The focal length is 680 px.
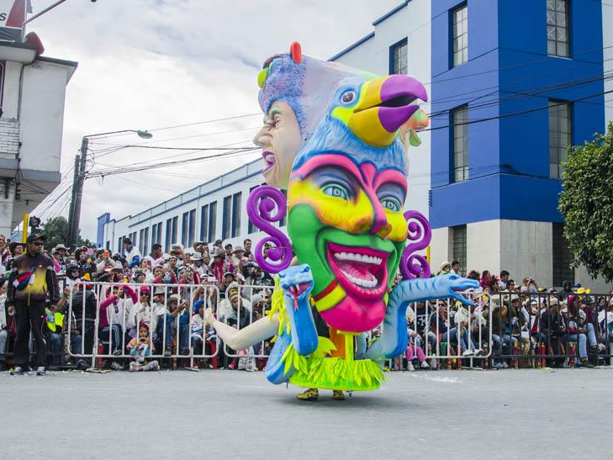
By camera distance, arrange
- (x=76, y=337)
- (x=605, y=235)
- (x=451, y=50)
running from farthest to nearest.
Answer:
1. (x=451, y=50)
2. (x=605, y=235)
3. (x=76, y=337)

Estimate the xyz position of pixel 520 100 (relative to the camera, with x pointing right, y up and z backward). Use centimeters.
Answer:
(581, 352, -1852)

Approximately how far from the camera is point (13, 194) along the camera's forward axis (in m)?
17.4

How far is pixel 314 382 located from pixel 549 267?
13750mm

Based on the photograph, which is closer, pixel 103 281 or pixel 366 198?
pixel 366 198

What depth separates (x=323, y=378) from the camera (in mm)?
6410

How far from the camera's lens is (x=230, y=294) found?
1052cm

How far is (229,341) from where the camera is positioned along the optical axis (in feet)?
23.6

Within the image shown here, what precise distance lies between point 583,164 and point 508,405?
11849 millimetres

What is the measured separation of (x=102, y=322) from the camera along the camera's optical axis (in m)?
9.99

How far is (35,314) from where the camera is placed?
895 centimetres

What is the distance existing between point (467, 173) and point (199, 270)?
10.0 m

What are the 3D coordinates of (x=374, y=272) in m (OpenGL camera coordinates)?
(0.66, -0.41, -6.56)

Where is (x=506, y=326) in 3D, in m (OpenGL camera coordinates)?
(3.54, -1.71, -12.00)

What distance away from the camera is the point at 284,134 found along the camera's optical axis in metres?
6.94

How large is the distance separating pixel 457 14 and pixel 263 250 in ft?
52.5

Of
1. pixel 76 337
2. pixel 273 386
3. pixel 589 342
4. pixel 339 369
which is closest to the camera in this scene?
pixel 339 369

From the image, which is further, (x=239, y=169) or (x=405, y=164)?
(x=239, y=169)

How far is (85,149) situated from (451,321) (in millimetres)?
14049

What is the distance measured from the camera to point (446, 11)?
67.6ft

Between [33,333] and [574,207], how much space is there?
13.4 meters

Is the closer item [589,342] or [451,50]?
[589,342]

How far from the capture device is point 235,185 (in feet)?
122
